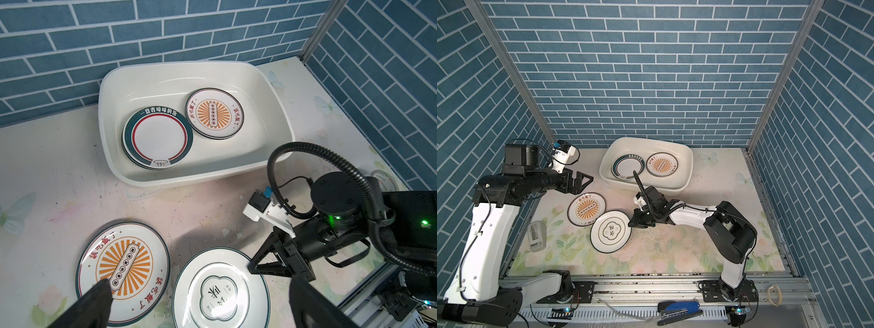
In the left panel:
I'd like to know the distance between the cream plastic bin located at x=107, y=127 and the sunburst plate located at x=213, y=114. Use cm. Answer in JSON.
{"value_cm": 29.7}

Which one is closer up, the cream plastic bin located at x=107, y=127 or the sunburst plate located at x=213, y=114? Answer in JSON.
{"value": "cream plastic bin"}

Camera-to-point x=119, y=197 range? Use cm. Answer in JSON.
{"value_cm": 41.1}

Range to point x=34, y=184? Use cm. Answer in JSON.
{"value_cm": 37.6}

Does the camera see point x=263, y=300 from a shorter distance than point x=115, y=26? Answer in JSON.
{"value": true}

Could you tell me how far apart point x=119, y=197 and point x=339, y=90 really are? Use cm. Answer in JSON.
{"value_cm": 90.2}

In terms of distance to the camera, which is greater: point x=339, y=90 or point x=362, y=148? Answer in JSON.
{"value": "point x=339, y=90"}

